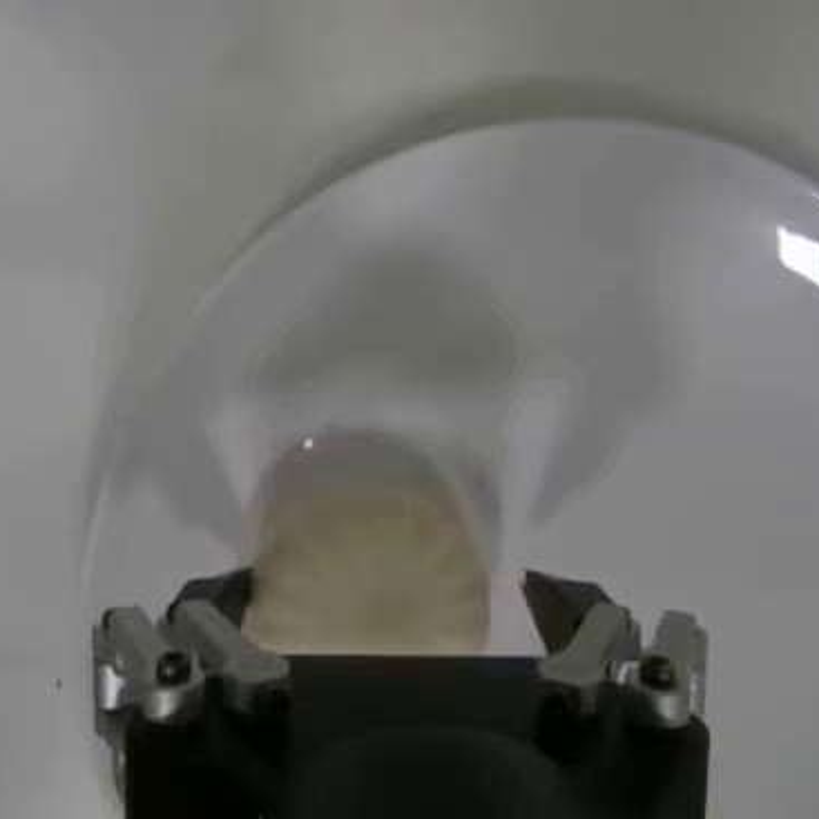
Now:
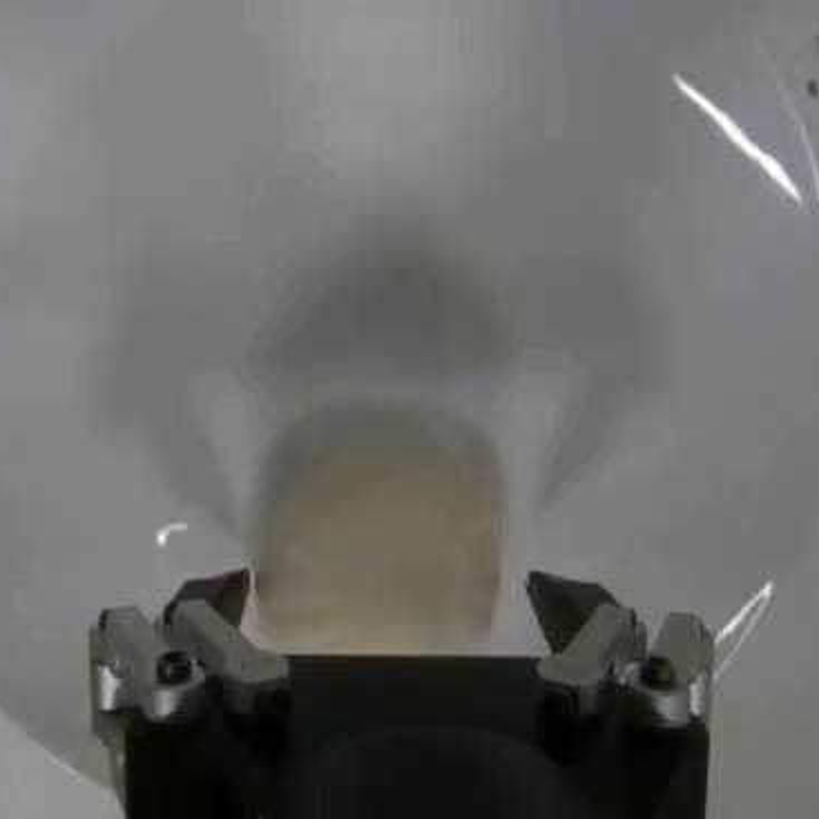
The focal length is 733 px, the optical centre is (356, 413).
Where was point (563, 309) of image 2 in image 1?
[742, 555]
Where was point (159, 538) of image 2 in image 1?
hidden
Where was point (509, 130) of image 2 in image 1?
[697, 387]
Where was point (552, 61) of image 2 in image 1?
[740, 323]
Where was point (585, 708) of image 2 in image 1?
on the gripper
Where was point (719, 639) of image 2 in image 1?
out of view
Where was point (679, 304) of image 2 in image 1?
out of view
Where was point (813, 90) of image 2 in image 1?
out of view
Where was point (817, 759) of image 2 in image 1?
out of view
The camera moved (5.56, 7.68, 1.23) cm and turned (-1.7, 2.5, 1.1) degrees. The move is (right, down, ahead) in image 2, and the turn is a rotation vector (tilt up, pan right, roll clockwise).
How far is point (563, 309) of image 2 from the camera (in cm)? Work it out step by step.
Match in image 1: (742, 555)
Lens distortion: small
With the camera's turn undone = (742, 555) rotated by (1.7, -2.5, -1.1) degrees = (703, 523)
Shift in y = 523 - 309 = 214 px
Pixels from centre = 523 - 413 = 110 px
Depth = (focal length · move down - pixels from centre · move ahead) / shift = (733 · 7.68 - 110 · 1.23) / 214 = (5629.44 - 135.3) / 214 = 5494.14 / 214 = 25.7 cm
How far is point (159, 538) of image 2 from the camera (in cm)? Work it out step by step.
Match in image 1: hidden, so can't triangulate
Depth by eye ≈ 25.6 cm
